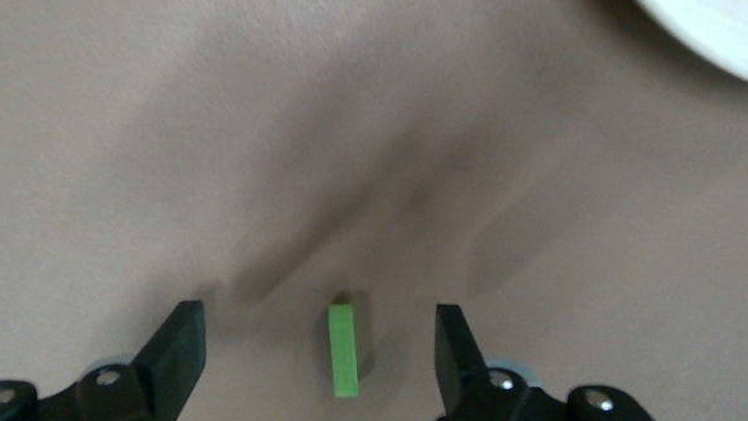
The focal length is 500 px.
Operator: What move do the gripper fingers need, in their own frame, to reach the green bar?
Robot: The green bar is 0.6 centimeters right, 0.3 centimeters up and 0.0 centimeters forward.
